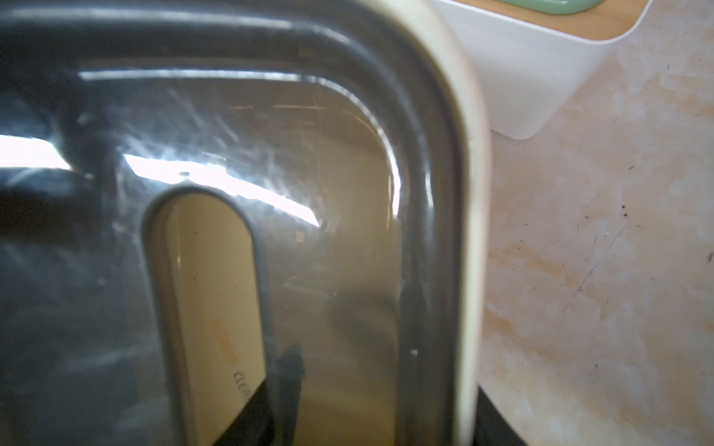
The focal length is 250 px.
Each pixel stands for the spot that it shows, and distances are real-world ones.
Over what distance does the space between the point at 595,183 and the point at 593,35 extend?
4.50 inches

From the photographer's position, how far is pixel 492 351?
0.593ft

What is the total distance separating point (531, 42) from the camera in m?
0.122

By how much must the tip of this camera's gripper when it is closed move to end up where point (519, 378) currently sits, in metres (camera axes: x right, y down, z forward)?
(0.111, 0.053, 0.079)

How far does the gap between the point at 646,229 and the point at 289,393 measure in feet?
0.794

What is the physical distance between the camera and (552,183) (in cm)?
18.9

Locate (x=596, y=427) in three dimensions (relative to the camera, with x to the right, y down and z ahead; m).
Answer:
(0.153, 0.126, 0.161)

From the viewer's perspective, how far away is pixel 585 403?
164 mm

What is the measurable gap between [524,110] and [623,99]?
0.092 metres

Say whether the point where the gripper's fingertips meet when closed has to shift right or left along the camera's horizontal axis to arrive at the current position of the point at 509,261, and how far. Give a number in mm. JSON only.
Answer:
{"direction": "right", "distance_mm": 112}

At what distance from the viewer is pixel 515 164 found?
0.197 metres

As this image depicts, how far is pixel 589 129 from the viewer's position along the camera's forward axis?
188 millimetres

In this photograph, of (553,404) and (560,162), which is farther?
(560,162)

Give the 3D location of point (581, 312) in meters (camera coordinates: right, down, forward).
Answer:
(0.153, 0.060, 0.173)

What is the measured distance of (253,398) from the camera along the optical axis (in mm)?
69

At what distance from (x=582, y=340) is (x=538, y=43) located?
0.176 m

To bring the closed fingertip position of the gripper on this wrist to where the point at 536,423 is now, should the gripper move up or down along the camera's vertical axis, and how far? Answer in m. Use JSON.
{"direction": "down", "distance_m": 0.078}

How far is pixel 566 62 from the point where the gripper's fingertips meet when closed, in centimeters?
16.0

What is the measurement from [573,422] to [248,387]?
0.705ft

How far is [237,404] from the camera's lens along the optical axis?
0.168m

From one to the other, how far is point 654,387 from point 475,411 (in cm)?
18.8

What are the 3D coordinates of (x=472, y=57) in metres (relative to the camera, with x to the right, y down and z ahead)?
(0.068, -0.091, 0.150)

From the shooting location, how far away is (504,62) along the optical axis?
0.141 m
